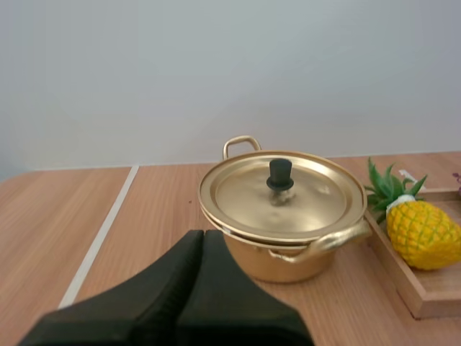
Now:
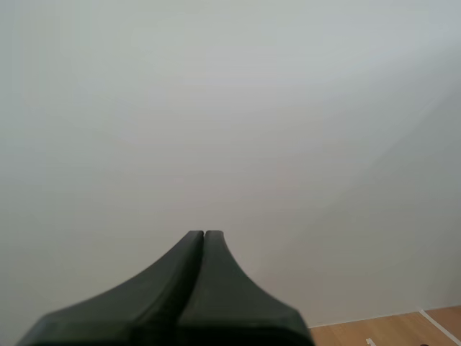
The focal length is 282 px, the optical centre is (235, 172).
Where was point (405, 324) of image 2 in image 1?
[449, 160]
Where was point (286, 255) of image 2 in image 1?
[316, 47]
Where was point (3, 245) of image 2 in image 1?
out of view
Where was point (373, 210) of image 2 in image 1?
out of view
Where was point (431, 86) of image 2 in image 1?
out of view
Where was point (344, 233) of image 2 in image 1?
[411, 19]
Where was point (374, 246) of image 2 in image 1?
[447, 49]
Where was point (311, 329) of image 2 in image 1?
[328, 158]
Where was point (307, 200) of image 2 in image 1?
out of view
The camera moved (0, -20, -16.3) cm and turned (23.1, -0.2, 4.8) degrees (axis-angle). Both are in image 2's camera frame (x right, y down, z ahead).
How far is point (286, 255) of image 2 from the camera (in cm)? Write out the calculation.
In image 1: (316, 47)
Lens distortion: small
Corrected for the turn = (316, 47) rotated by (-23.1, 0.2, -4.8) degrees = (305, 162)
Parallax in y = 162 − 255 = -93 px
Pixels from centre = 162 − 172 = -10 px
Depth = (focal length × move down − pixels from centre × move ahead) / parallax = (282 × (-20) − (-10) × (-16.3)) / (-93) = (-5640 − 163) / (-93) = -5803 / (-93) = 62.4 cm
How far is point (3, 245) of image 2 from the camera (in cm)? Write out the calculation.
In image 1: out of view, so can't triangulate
Depth by eye ≈ 56.2 cm
